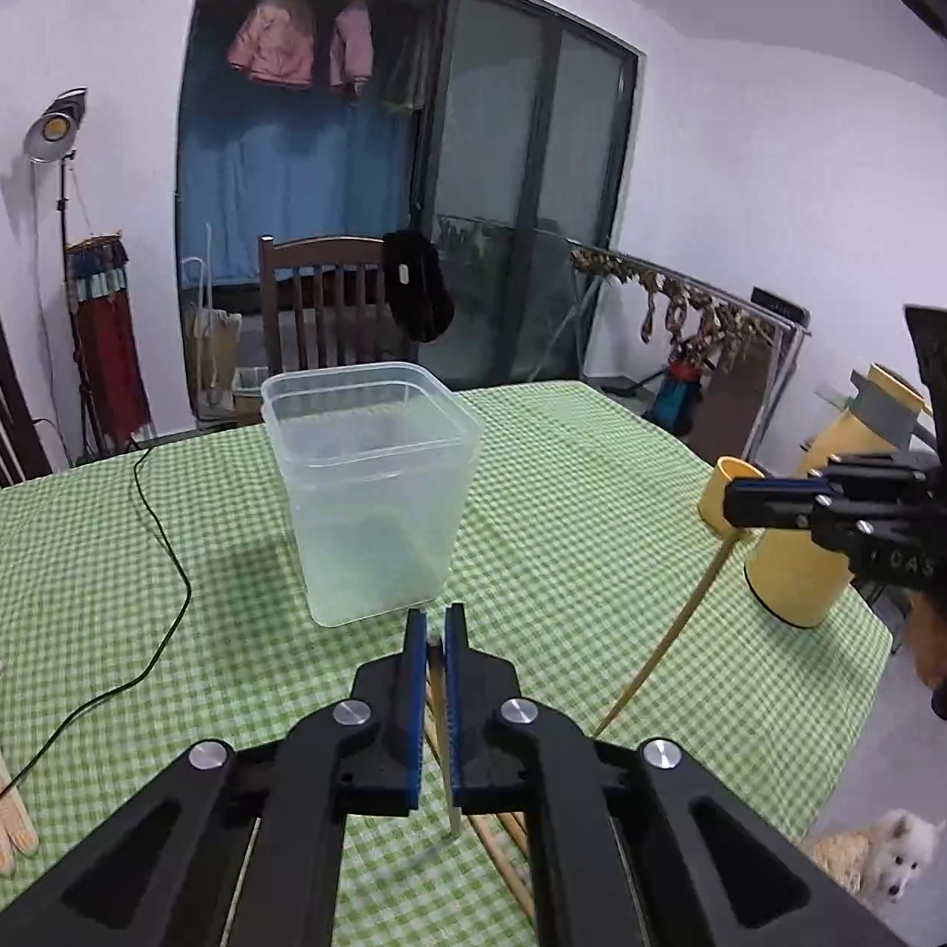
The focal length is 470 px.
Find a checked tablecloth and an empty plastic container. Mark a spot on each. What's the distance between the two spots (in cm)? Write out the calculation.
Checked tablecloth: at (589, 542), depth ≈ 51.8 cm
Empty plastic container: at (373, 489), depth ≈ 31.0 cm
Difference in the image plane ≈ 22.9 cm
Depth difference = 51.8 − 31.0 = 20.8 cm
Distance = √(difference in the image plane² + depth difference²) = √(22.9² + 20.8²) = 30.9 cm
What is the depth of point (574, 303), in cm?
251.4
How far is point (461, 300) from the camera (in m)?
2.315
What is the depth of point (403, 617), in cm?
40.8
